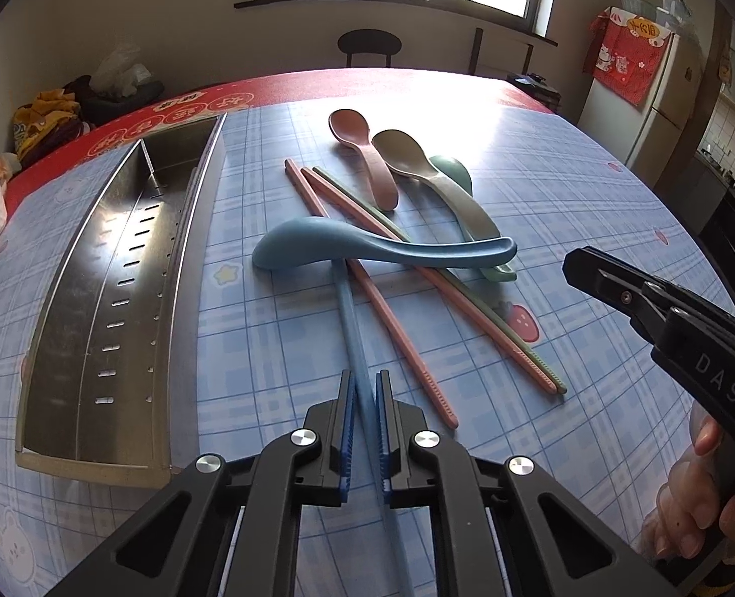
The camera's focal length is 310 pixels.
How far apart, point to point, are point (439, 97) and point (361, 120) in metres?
Roughly 0.214 m.
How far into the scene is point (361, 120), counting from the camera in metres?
Roughly 0.261 m.
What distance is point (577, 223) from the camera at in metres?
Roughly 0.220 m.
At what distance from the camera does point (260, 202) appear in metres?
Roughly 0.203 m.
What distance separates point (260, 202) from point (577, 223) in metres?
Roughly 0.261 m.
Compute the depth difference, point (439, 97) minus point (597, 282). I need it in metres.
Roughly 0.276 m.
